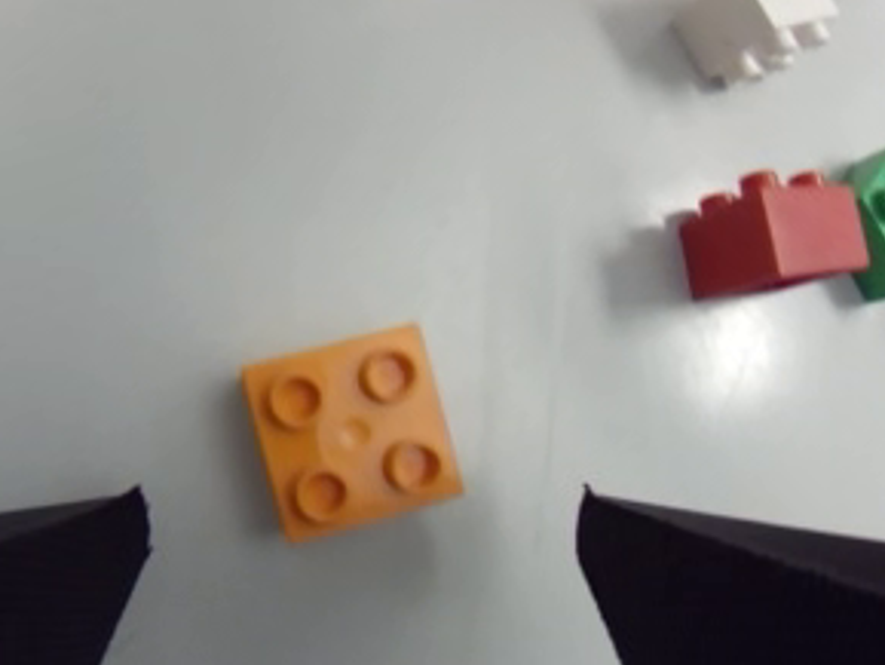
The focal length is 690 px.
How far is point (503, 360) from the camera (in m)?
0.14
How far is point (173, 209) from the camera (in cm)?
13.5
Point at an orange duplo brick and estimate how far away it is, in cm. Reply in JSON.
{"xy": [344, 402], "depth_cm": 11.5}
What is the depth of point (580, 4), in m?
0.16
